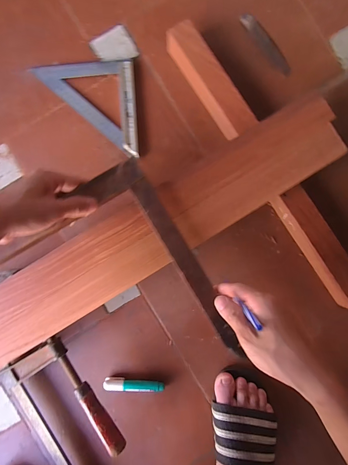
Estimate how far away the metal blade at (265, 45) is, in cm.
49.6
